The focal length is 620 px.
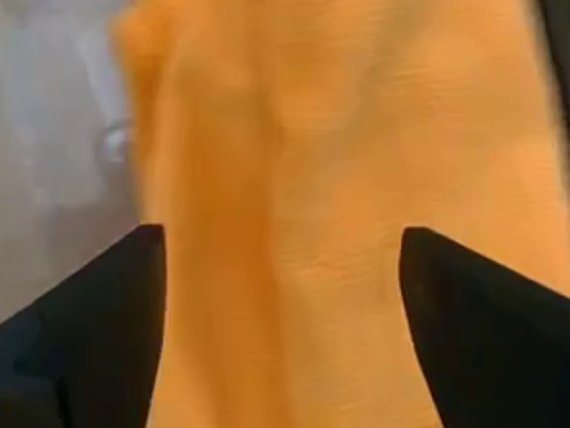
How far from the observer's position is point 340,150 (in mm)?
140

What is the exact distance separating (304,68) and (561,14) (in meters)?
0.098

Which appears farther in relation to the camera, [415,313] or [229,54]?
[229,54]

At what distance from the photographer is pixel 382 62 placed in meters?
0.139

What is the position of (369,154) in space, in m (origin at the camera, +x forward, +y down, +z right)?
(0.143, -0.014, 0.019)

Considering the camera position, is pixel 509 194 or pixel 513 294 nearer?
pixel 513 294

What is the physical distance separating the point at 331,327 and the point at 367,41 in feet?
0.208

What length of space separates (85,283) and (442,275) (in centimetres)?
5.2

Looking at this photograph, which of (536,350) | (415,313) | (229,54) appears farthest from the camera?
(229,54)

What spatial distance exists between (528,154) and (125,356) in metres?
0.110

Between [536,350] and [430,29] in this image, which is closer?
[536,350]

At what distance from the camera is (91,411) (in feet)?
0.248

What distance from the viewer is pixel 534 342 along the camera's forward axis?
0.076m

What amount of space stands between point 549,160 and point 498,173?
0.047 feet

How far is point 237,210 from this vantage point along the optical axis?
0.470ft

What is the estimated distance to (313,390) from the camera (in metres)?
0.144

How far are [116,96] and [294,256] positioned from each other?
2.83 inches

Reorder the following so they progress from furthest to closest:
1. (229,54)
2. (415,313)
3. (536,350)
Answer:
(229,54) > (415,313) > (536,350)

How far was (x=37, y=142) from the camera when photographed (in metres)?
0.168

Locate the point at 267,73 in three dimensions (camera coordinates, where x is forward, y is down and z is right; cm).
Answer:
(13.5, -3.1, -0.4)

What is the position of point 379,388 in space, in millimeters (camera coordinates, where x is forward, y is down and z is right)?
(147, 39, 21)

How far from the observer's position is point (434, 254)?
0.106 meters

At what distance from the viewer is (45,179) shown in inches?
6.63
